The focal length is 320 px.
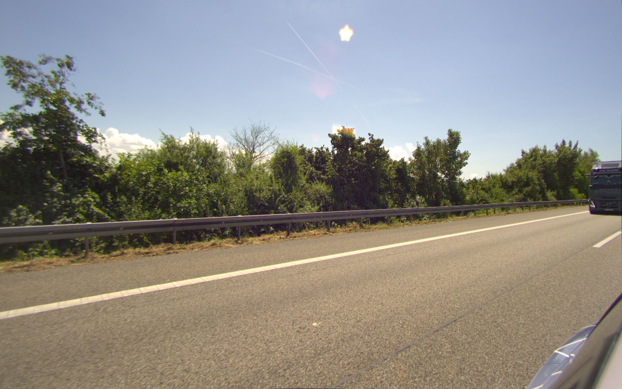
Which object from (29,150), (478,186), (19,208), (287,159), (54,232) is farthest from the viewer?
(478,186)

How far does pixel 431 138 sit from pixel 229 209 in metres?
17.7

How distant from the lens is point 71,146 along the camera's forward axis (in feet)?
32.9

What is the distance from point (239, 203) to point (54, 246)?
5585 mm

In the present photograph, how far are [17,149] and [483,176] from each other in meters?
36.1

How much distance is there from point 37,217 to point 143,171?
3147 mm

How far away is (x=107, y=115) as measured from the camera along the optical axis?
10697 mm

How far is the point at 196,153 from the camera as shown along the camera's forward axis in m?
13.0

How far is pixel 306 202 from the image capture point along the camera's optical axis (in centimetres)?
1538

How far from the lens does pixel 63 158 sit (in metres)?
9.74

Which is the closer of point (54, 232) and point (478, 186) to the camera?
point (54, 232)

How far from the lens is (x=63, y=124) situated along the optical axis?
980 cm

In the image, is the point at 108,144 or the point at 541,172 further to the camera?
the point at 541,172

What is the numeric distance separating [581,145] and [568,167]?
136 inches

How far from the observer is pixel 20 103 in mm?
9286

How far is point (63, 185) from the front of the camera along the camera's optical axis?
9.38m

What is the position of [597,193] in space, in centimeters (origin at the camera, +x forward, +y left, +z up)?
(2431, -2199, -20)

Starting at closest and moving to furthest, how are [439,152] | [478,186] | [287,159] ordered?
1. [287,159]
2. [439,152]
3. [478,186]

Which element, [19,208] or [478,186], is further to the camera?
[478,186]

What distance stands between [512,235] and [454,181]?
16941mm

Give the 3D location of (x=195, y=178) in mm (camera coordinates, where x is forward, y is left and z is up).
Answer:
(12529, 4343, 456)

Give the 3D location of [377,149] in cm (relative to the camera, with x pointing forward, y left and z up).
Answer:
(1950, -427, 239)

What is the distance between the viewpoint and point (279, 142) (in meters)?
17.2
